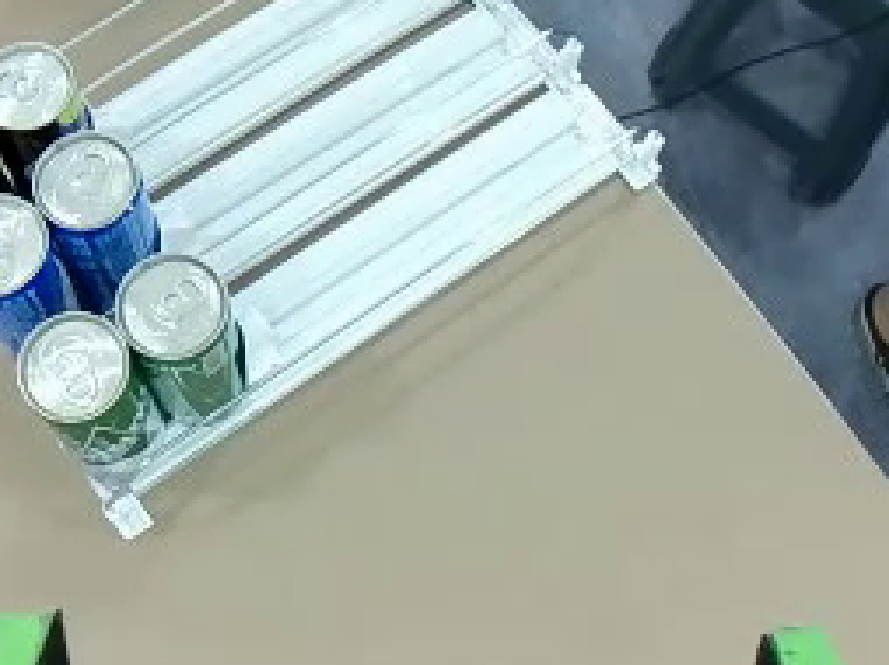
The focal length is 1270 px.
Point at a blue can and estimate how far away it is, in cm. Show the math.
Location: (92, 197)
Edges: (54, 236), (148, 200)
Apparent span = √((148 − 54)² + (236 − 200)²) = 101 px
Real span ≈ 4.8 cm
Distance from the camera = focal length × real span ÷ apparent span = 1270 × 4.8 ÷ 101 = 60.4 cm
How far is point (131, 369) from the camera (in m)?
0.564
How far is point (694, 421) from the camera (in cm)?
70.3
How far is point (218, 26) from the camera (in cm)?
77.7
